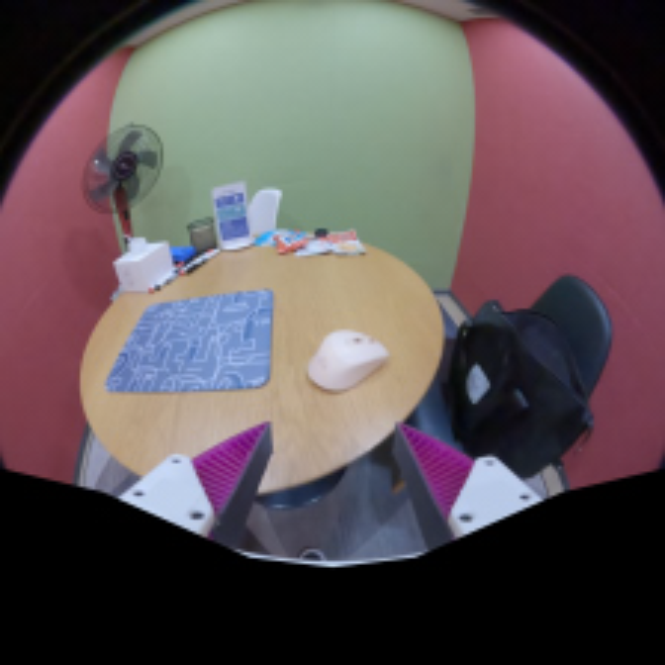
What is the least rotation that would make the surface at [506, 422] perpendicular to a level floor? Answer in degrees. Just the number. 4
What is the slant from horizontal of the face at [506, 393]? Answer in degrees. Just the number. 74
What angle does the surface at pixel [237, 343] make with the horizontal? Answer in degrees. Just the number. 1
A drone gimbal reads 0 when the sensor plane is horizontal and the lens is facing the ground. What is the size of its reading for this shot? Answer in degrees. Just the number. 50
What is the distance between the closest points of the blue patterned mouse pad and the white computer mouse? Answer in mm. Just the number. 61
